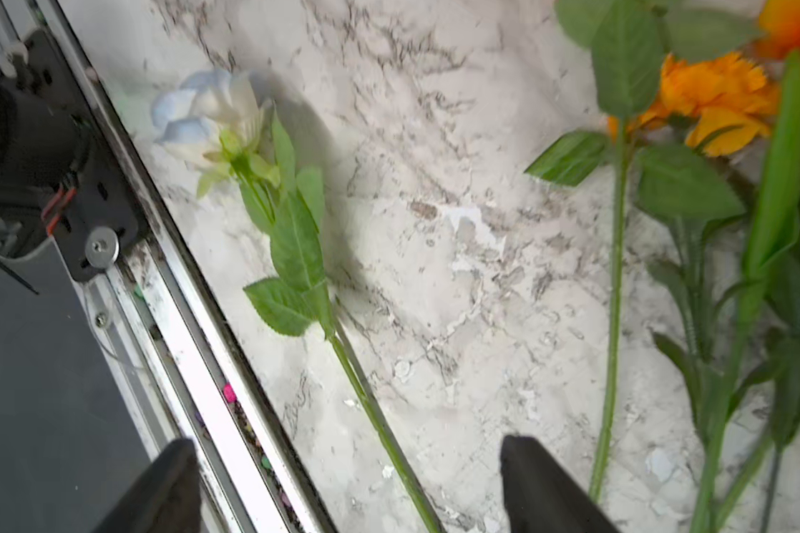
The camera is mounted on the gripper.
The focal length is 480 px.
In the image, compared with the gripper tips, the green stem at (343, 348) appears higher.
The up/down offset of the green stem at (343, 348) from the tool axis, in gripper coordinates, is 5 inches down.
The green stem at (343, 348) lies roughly 9 inches from the fingertips.
